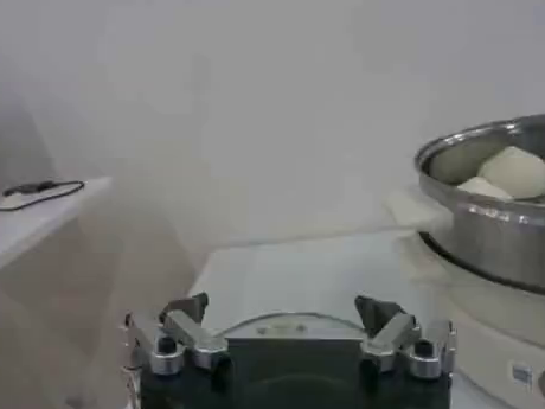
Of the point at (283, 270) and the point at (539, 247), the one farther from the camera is the point at (283, 270).
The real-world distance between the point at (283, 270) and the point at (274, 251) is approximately 8.0cm.
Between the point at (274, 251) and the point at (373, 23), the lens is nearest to the point at (373, 23).
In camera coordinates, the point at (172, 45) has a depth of 71.4cm.
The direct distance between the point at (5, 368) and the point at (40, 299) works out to 32.9cm.
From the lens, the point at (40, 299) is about 100.8cm away.
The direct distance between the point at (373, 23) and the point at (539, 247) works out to 48.5cm.
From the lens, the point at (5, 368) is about 113.8cm away.
